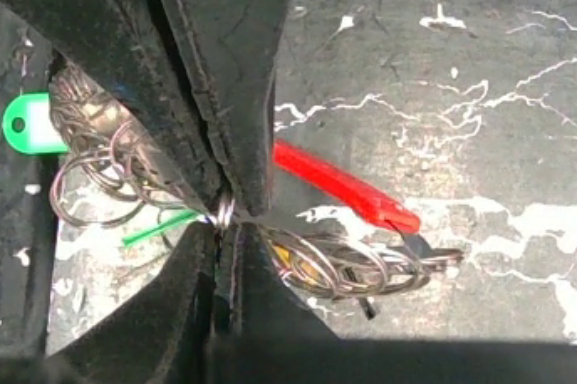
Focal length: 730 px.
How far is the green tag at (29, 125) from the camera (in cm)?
28.0
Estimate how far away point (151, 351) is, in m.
0.079
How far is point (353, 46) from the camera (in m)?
0.265
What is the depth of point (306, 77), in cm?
26.5
